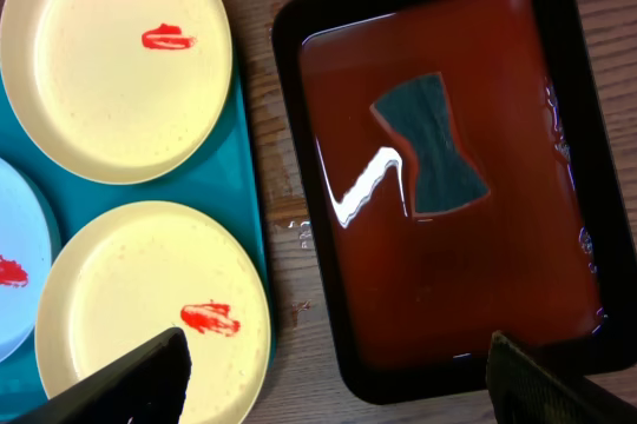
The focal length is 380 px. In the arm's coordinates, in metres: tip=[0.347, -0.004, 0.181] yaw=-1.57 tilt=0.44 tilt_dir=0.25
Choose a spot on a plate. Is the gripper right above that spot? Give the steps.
Plate: pixel (155, 272)
Spot straight below the gripper: (367, 258)
Offset right in the image ≈ -0.162 m
Offset up in the image ≈ -0.014 m
Image right, in the arm's axes = (cos(yaw), sin(yaw)) = (cos(-1.57), sin(-1.57)) = (0.001, -1.000)
Image up, in the arm's axes = (-sin(yaw), cos(yaw)) = (1.000, 0.001)
Move = offset right * image right + offset up * image up = -0.162 * (0.001, -1.000) + (-0.014) * (1.000, 0.001) = (-0.014, 0.162) m
Goal = tip + move = (0.347, -0.004) + (-0.014, 0.162) = (0.333, 0.158) m
Distance to move = sqrt((-0.014)^2 + 0.162^2) = 0.163 m
Lined up (within 0.02 m)? 0.163 >= 0.02, so no
